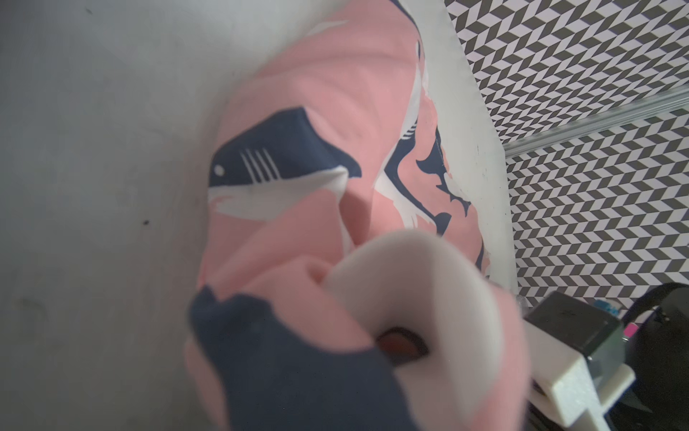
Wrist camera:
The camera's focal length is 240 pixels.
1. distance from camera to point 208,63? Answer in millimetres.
85 millimetres.
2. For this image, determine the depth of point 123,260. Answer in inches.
2.5 inches.
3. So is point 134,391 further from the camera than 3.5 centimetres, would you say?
Yes.
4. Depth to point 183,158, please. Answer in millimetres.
77 millimetres.
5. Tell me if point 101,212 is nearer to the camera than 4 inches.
Yes.
